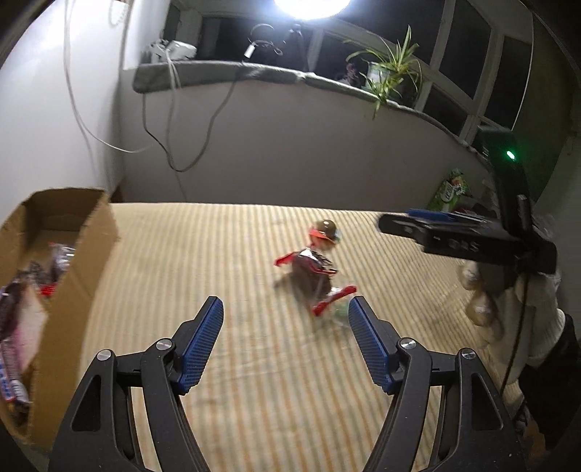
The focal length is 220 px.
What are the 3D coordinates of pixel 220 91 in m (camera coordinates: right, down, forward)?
(-0.159, -0.362, 0.437)

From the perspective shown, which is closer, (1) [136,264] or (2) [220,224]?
(1) [136,264]

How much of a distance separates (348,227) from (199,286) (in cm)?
22.0

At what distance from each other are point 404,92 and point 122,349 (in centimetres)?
89.6

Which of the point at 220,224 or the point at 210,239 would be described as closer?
the point at 210,239

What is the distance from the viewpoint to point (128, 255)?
20.0cm

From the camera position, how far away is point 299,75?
444 millimetres

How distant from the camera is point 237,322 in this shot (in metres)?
0.182

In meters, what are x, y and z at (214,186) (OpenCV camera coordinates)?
(-0.209, -0.160, 0.616)

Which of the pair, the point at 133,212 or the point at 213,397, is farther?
the point at 133,212

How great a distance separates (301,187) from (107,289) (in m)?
0.601

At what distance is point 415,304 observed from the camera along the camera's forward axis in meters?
0.233

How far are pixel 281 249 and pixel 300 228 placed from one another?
0.160ft

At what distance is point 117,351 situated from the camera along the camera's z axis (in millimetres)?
129

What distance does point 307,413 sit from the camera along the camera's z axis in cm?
13.3

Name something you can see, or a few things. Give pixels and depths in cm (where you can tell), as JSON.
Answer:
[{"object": "open cardboard box", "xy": [84, 254]}, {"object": "striped cloth", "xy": [254, 363], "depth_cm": 15.9}, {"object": "bright ring light", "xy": [312, 5]}, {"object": "pale sleeve", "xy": [508, 301]}]

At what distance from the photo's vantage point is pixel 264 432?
0.116m

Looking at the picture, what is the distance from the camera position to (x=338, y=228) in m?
0.310
